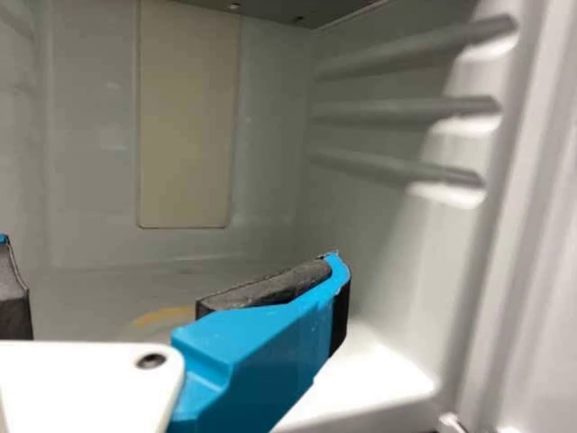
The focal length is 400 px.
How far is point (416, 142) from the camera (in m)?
0.31
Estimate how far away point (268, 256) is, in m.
0.53
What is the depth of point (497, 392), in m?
0.24
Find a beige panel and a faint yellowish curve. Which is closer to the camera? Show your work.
Beige panel: pixel (185, 118), depth ≈ 46.1 cm
Faint yellowish curve: pixel (160, 316), depth ≈ 31.7 cm
Depths: 31.7 < 46.1
Closer to the camera: faint yellowish curve
